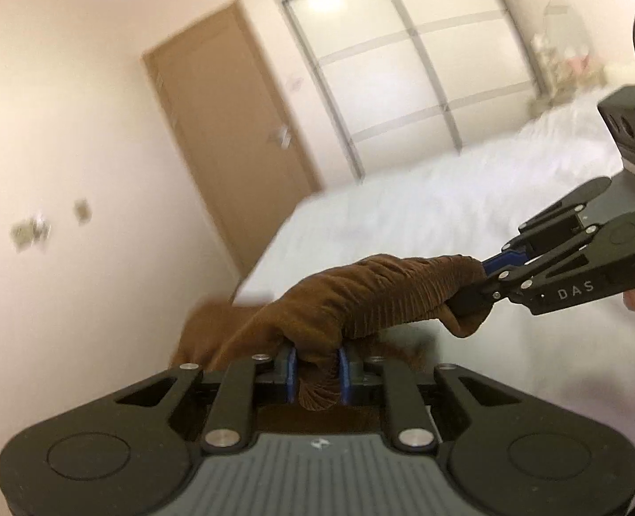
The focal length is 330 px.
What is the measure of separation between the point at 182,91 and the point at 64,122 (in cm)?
117.1

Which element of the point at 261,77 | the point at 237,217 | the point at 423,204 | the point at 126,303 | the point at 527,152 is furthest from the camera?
the point at 237,217

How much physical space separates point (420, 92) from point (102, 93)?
88.23 inches

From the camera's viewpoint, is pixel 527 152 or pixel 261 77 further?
pixel 261 77

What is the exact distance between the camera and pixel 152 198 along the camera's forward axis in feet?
6.12

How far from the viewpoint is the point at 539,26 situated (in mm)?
1598

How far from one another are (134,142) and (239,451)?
7.325 feet

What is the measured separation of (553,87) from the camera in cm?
180.5

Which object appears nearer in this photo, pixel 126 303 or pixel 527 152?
pixel 527 152

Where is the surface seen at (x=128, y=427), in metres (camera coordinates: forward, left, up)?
(0.055, 0.041, -0.037)

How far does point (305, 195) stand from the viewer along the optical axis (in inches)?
95.64

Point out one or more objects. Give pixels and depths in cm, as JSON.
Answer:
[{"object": "brown garment", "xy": [371, 291], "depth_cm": 13.3}, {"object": "brown door", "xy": [234, 149], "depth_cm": 232.9}, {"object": "bed", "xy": [415, 211], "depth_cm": 77.7}]

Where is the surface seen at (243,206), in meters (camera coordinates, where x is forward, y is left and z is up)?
(2.491, 0.581, 0.410)

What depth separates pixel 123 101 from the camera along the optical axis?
5.642ft

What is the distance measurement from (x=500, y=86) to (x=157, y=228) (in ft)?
9.01

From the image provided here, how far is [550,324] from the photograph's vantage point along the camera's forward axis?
0.860 feet

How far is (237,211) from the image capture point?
2510 mm

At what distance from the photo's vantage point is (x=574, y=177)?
615 millimetres
